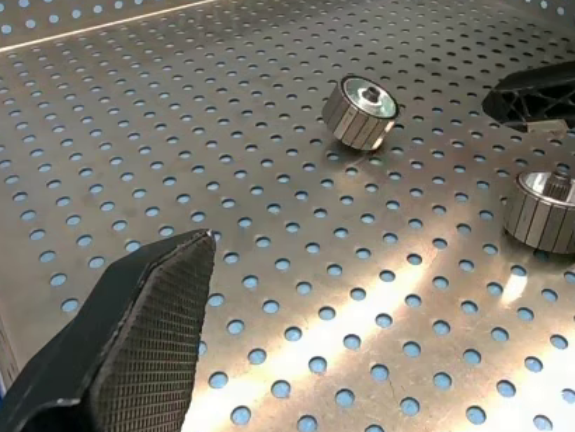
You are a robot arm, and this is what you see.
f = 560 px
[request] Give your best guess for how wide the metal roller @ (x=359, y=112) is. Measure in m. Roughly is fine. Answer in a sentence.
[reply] A grasp on the metal roller @ (x=359, y=112) requires a jaw opening of about 0.04 m.
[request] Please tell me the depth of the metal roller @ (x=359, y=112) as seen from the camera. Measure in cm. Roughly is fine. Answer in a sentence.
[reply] The metal roller @ (x=359, y=112) sits 29 cm from the camera.
